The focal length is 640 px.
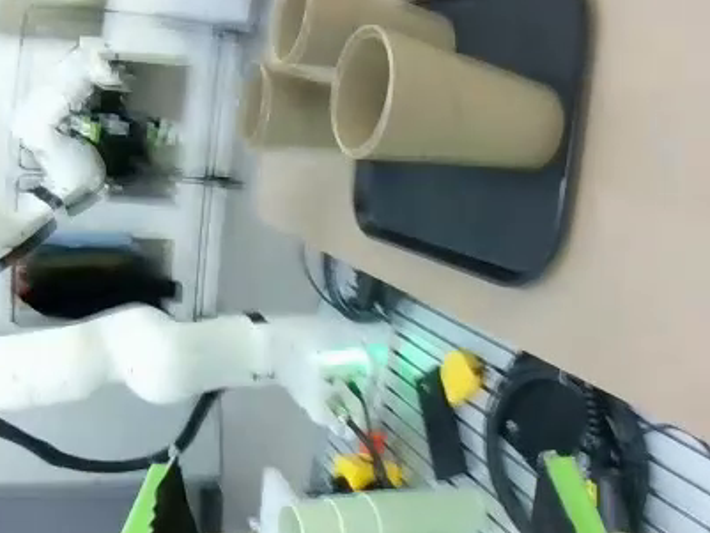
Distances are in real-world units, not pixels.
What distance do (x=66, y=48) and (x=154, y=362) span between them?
11.439 ft

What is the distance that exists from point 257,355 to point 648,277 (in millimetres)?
652

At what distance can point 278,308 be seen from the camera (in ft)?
10.782

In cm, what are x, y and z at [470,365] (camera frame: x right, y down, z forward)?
(14.2, 12.1, 77.6)

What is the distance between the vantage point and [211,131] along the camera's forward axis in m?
4.122

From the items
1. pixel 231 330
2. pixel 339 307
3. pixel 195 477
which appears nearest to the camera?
pixel 231 330

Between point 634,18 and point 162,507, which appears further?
point 634,18

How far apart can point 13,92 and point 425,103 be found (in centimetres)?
389.1

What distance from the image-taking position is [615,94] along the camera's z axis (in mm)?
420

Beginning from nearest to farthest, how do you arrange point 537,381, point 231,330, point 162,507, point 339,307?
point 162,507 → point 537,381 → point 231,330 → point 339,307

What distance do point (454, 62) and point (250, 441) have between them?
3.613 metres

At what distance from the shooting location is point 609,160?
0.428m

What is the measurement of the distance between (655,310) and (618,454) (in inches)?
9.09

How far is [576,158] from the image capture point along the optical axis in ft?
1.498

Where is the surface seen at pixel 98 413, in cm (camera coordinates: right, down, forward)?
(-173.4, 97.8, 402.6)

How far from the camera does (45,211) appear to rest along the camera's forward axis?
982 millimetres

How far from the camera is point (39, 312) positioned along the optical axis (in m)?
3.812

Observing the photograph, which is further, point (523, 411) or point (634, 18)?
point (523, 411)

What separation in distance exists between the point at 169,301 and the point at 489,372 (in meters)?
3.615

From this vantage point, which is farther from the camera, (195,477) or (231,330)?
(195,477)

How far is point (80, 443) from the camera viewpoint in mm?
3997

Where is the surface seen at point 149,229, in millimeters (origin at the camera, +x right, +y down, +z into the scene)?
(-1345, -251, 4072)

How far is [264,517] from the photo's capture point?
1.277 m
